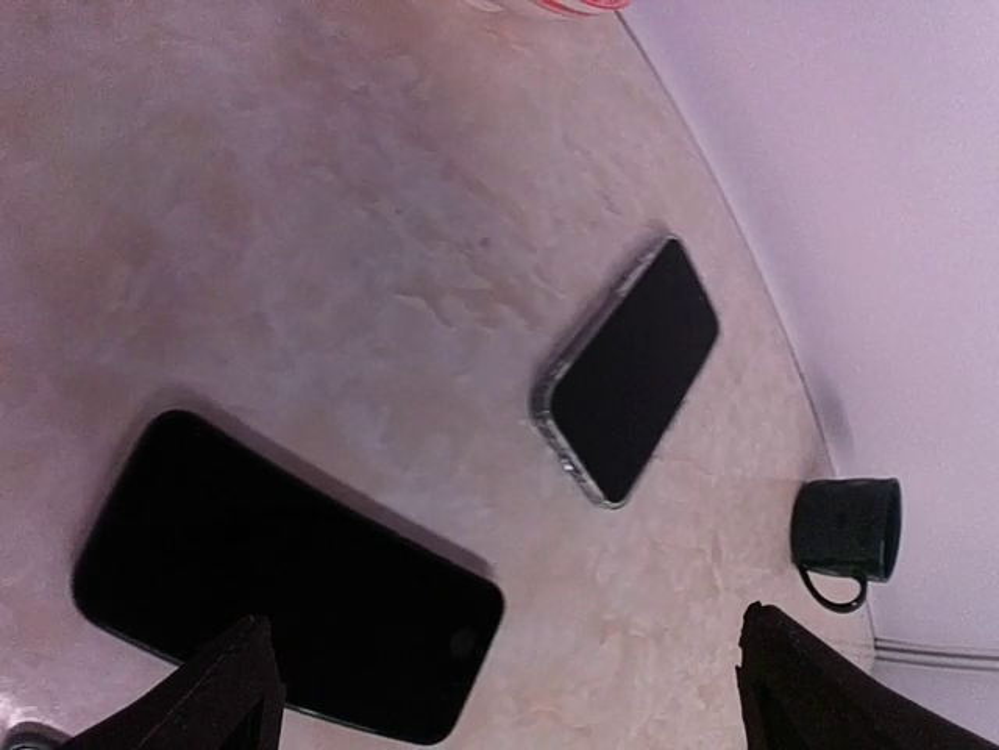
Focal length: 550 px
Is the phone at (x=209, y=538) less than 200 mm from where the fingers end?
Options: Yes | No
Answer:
Yes
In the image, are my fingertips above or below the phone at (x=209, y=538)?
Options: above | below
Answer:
below
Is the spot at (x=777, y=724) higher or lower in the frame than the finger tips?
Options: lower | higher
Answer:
lower
